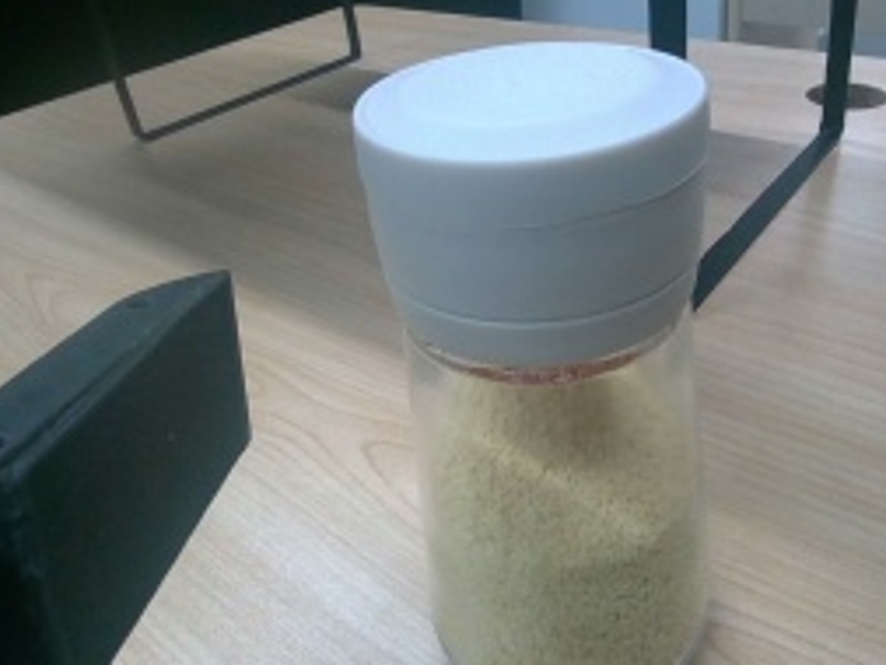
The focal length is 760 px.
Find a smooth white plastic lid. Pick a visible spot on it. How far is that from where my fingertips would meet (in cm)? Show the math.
Where the fingertips would meet: at (598, 303), depth ≈ 11.2 cm
Smooth white plastic lid: at (530, 141), depth ≈ 10.8 cm
Ahead = object depth - fingertip depth = 10.8 - 11.2 = -0.4 cm
Right of the fingertips ≈ -1.0 cm
Down from the fingertips ≈ -2.3 cm
Straight-line distance = √(ahead² + right² + down²) = √((-0.4)² + (-1.0)² + (-2.3)²) = 2.5 cm
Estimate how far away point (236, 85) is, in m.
0.61
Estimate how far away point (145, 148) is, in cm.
51.0
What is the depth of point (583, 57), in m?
0.14
